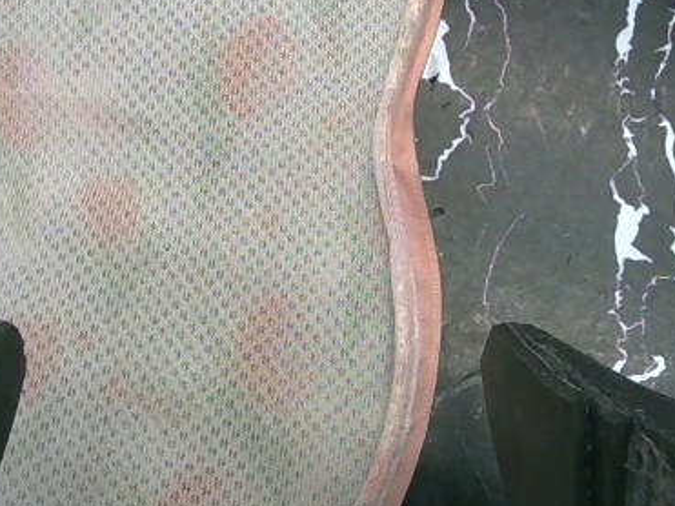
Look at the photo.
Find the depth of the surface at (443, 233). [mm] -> 209 millimetres.
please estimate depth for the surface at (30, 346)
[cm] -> 19.6 centimetres.
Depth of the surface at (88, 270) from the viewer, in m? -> 0.201 metres.
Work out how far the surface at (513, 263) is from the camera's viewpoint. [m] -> 0.206 metres.
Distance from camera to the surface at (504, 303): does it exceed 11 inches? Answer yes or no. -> No.
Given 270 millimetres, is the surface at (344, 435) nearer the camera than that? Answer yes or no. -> Yes.
